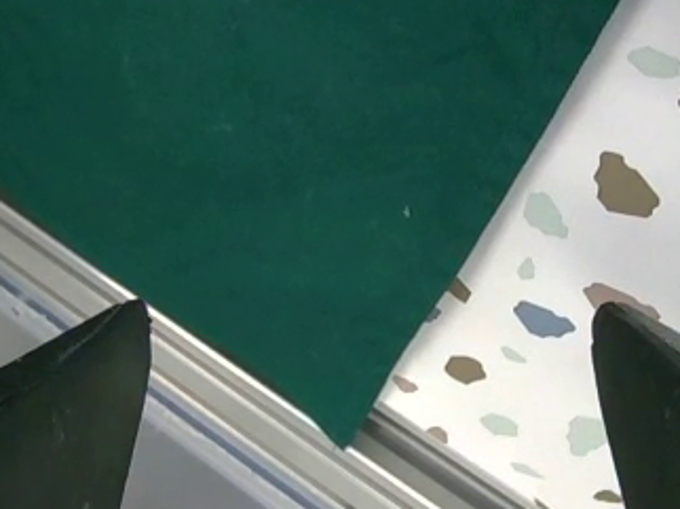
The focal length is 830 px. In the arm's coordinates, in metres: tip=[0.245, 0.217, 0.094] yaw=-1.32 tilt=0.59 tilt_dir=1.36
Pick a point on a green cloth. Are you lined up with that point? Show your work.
Green cloth: pixel (269, 85)
Where the gripper would land: (544, 126)
Offset right in the picture ≈ -0.085 m
Offset up in the picture ≈ -0.011 m (as if seen from straight overhead; perspective puts the point's pixel above the landing spot)
Picture right, in the arm's axes = (cos(yaw), sin(yaw)) = (cos(-1.32), sin(-1.32)) = (0.248, -0.969)
Picture up, in the arm's axes = (-sin(yaw), cos(yaw)) = (0.969, 0.248)
Move = offset right × picture right + offset up × picture up = -0.085 × (0.248, -0.969) + (-0.011) × (0.969, 0.248) = (-0.032, 0.080) m
Target = tip + move = (0.245, 0.217) + (-0.032, 0.080) = (0.213, 0.297) m
Length of the move = √((-0.032)² + 0.080²) = 0.086 m
Lined up (within 0.02 m)? 0.086 ≥ 0.02, so no
